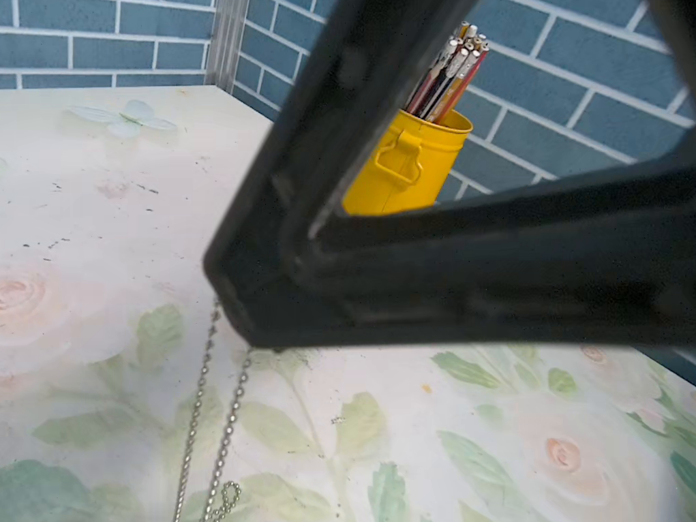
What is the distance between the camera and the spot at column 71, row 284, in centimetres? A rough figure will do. 27 centimetres
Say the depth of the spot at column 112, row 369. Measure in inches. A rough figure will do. 9 inches
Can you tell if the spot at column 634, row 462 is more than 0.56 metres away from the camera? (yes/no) no
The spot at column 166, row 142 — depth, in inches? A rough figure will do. 18 inches
